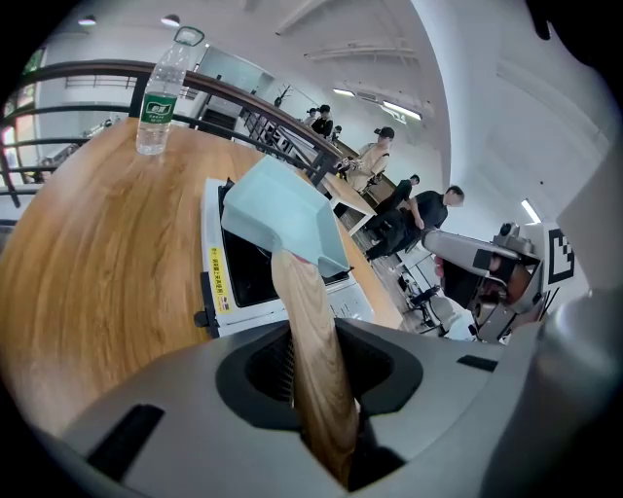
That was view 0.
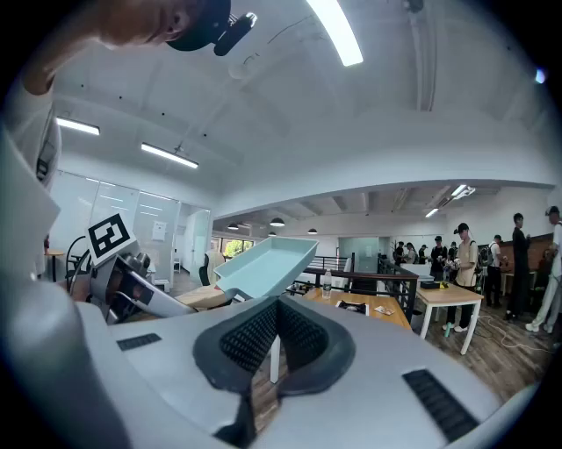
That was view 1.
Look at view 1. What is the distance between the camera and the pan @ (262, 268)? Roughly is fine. 304 mm
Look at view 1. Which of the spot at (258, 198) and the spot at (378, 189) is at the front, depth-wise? The spot at (378, 189)
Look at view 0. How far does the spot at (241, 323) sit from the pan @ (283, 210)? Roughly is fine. 172 mm
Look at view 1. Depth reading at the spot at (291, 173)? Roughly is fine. 2358 mm
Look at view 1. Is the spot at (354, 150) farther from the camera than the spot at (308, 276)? No
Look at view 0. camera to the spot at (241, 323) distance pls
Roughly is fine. 126 mm
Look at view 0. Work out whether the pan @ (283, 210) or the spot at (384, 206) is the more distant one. The spot at (384, 206)
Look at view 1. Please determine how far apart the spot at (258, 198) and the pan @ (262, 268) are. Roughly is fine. 2594 mm
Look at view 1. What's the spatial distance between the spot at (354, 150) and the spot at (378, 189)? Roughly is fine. 733 mm
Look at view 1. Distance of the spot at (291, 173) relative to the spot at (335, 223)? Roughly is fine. 5086 mm
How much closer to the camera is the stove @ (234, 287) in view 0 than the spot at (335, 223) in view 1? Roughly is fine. 6503 mm
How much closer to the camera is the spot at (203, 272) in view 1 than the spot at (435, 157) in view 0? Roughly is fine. 1641 mm
